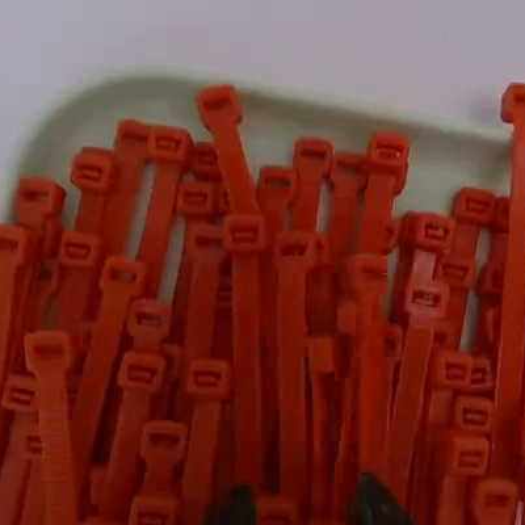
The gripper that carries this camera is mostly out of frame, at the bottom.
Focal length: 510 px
Input: how far to strafe and how far to raise or lower to aim at the pale tray located at x=84, y=110
(Unit: cm) Return JSON. Use signs: + is right and down.
Output: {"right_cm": -5.4, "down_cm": -6.4}
Input: Please report the distance between the lens and the pale tray located at x=84, y=110. (Unit: cm) Return JSON.
Output: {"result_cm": 12.4}
